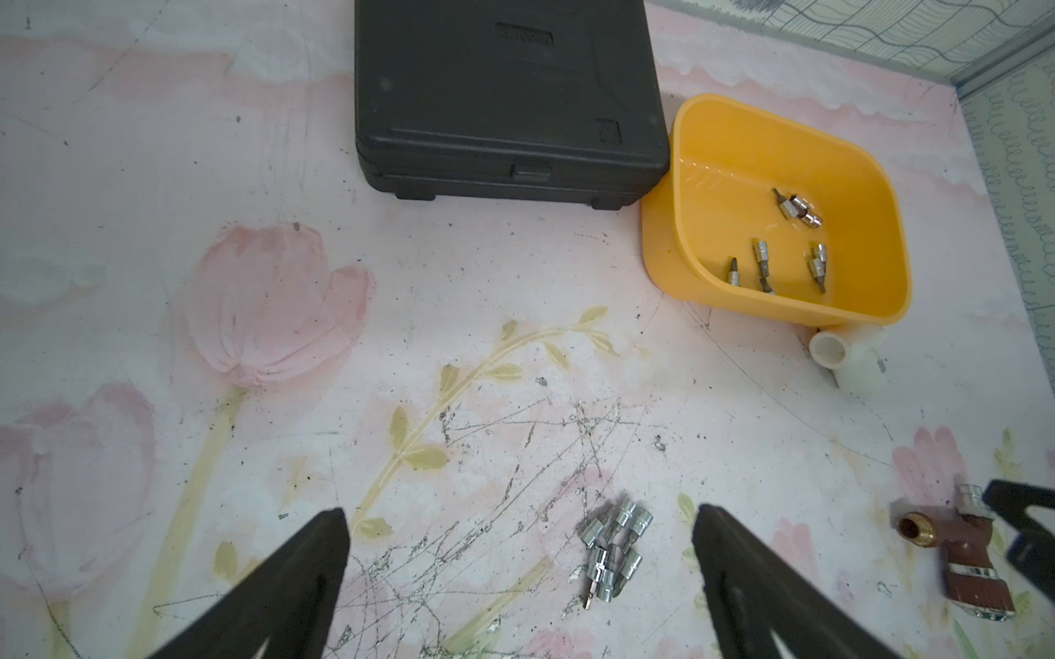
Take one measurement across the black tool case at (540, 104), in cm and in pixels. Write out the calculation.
Real size ≈ 22.2 cm
Edge pixels: (355, 104), (660, 104)
Apparent size = 660 - 355 = 305 px
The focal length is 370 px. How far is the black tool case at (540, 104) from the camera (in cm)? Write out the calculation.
Distance = focal length × real size / apparent size = 370 × 22.2 / 305 = 26.9 cm
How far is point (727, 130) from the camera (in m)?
0.334
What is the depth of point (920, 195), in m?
0.467
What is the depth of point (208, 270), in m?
0.241
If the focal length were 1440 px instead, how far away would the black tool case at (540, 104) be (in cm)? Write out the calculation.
Distance = focal length × real size / apparent size = 1440 × 22.2 / 305 = 104.8 cm
